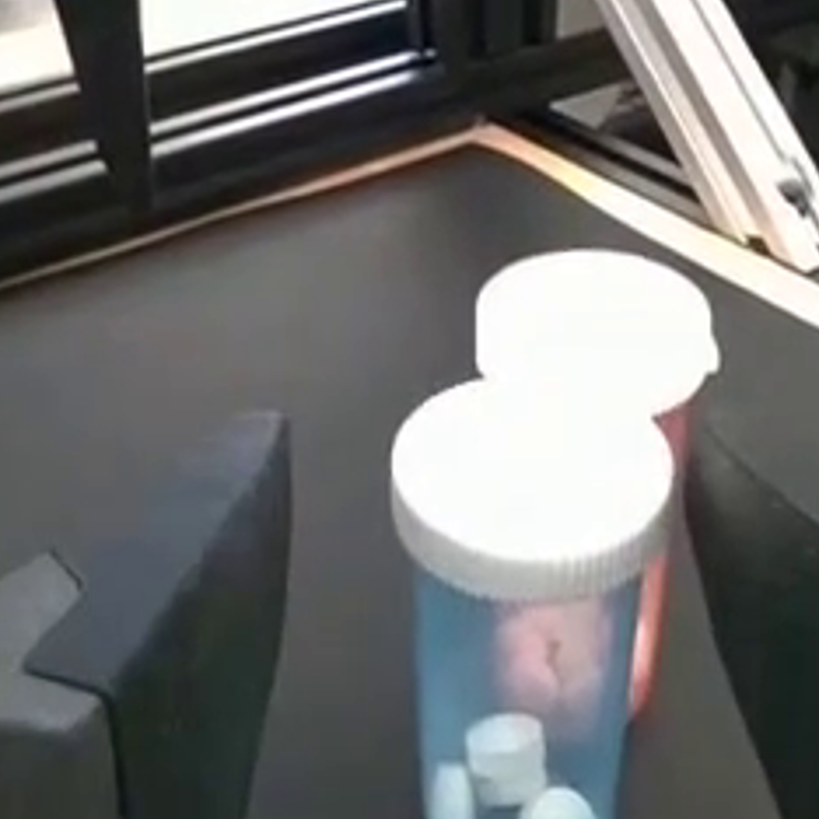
Test: the white cap at 526,474 width greater than 0.4 in? True or false? True.
